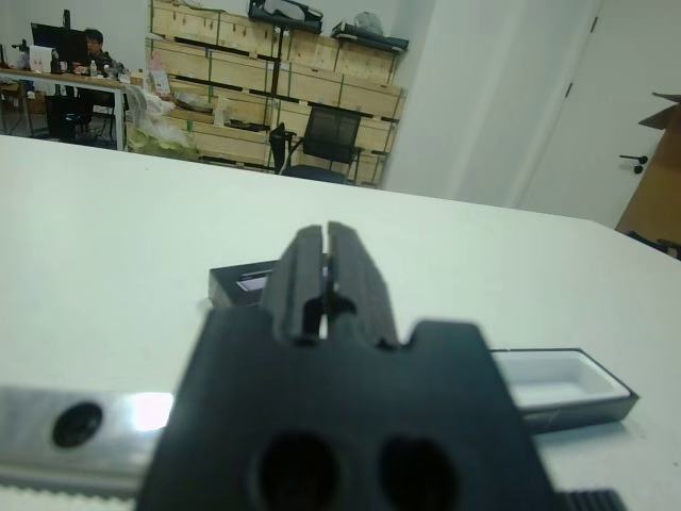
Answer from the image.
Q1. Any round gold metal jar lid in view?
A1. no

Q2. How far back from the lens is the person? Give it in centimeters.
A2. 269.4 centimetres

